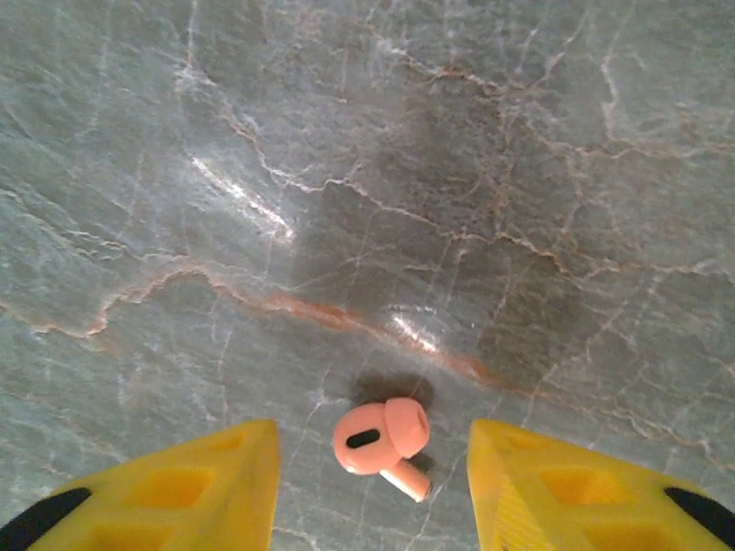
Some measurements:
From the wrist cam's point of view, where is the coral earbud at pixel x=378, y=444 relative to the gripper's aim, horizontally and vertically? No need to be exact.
0 centimeters to the right, then 1 centimeter down
